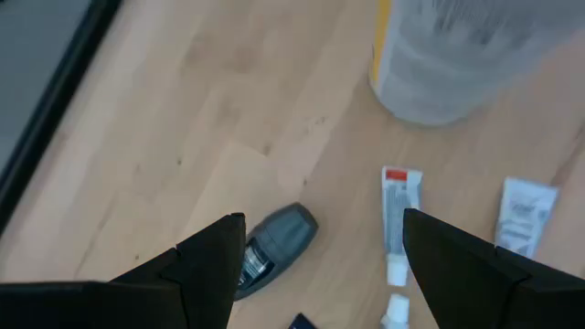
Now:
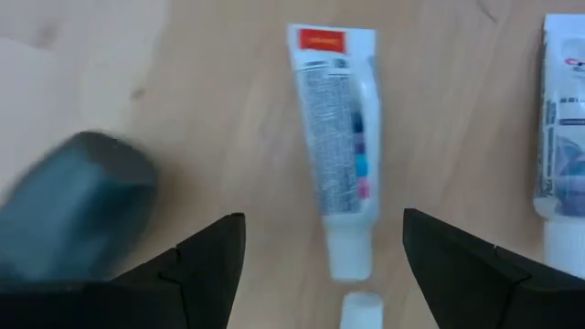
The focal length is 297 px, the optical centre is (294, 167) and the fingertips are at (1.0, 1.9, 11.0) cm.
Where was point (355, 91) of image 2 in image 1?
[408, 202]
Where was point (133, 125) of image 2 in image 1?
[302, 194]
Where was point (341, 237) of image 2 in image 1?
[394, 265]
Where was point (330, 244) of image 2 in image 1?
[388, 267]
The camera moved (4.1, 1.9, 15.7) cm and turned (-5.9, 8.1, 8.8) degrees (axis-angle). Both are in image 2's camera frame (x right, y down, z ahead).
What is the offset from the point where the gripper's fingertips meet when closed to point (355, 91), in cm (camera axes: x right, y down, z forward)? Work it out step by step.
In image 1: (408, 202)
Lens distortion: small
With the camera's turn undone = (408, 202) rotated by (5.9, -8.1, -8.8) degrees = (363, 157)
Shift in y = 157 - 91 = 66 px
Pixels from centre = 157 - 167 = -10 px
Depth = (focal length * move down - pixels from centre * move ahead) / shift = (297 * 1.9 - (-10) * 15.7) / 66 = (564.3 - (-157)) / 66 = 721.3 / 66 = 10.9 cm
Right of the camera = (x - centre x) * depth / focal length = (355 - 294) * 10.9 / 297 = 2.2 cm
Down from the camera = (y - centre y) * depth / focal length = (91 - 167) * 10.9 / 297 = -2.8 cm
Offset = (right, down, depth) - fingertips = (2.2, -2.8, 10.9) - (1.0, 1.9, 11.0) = (1.2, -4.7, -0.1) cm
Between the fingers? no
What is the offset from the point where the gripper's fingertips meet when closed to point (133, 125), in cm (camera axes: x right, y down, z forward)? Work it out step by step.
In image 1: (302, 194)
Lens distortion: small
With the camera's turn undone = (302, 194) rotated by (5.9, -8.1, -8.8) degrees = (262, 165)
Shift in x = 262 - 133 = 129 px
Pixels from centre = 262 - 294 = -32 px
Depth = (focal length * move right - pixels from centre * move ahead) / shift = (297 * 4.1 - (-32) * 15.7) / 129 = (1217.7 - (-502.4)) / 129 = 1720.1 / 129 = 13.3 cm
Right of the camera = (x - centre x) * depth / focal length = (133 - 294) * 13.3 / 297 = -7.2 cm
Down from the camera = (y - centre y) * depth / focal length = (125 - 167) * 13.3 / 297 = -1.9 cm
Offset = (right, down, depth) - fingertips = (-7.2, -1.9, 13.3) - (1.0, 1.9, 11.0) = (-8.2, -3.8, 2.3) cm
Between the fingers? no
